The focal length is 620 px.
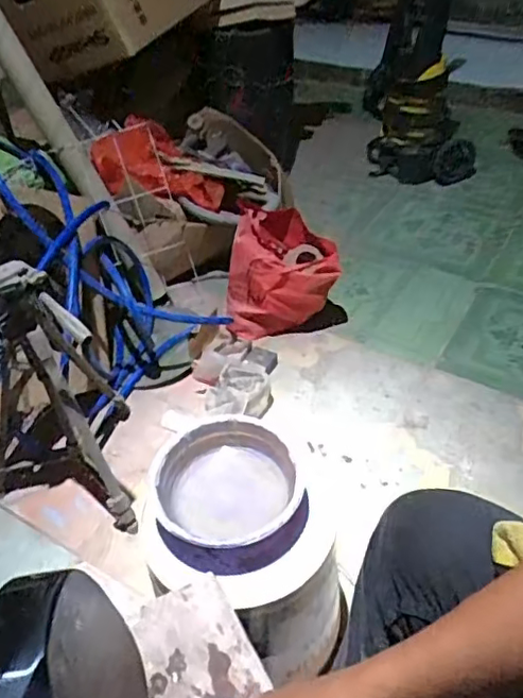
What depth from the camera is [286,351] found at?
5.020ft

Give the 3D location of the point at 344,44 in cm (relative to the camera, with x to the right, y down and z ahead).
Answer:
(33.6, -123.7, 252.8)

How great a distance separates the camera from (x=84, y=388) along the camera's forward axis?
1323 millimetres

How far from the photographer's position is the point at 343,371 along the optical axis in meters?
1.483

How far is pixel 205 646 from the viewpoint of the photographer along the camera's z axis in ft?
2.096

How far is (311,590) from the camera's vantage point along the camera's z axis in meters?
0.807

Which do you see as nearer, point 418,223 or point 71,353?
point 71,353

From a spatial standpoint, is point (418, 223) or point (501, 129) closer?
point (418, 223)

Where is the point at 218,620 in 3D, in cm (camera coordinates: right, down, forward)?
(-4.6, 28.5, 65.5)

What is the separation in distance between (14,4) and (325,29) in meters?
1.218

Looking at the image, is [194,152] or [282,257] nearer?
[282,257]

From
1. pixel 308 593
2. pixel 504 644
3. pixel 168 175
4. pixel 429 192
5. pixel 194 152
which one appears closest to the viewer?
pixel 504 644

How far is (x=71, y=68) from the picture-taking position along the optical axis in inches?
70.47

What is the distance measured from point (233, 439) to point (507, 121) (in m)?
1.863

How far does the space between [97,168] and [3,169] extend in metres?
0.230

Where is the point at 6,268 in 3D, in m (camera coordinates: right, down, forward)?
(-0.383, -0.121, 0.936)

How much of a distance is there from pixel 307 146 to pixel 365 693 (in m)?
2.413

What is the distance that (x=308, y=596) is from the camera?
2.638 ft

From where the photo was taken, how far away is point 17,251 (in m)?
1.239

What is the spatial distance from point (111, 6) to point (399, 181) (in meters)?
1.029

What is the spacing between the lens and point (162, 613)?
2.185ft

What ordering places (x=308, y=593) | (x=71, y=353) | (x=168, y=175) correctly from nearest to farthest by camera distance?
(x=308, y=593) < (x=71, y=353) < (x=168, y=175)

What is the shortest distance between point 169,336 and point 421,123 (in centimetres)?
112.9
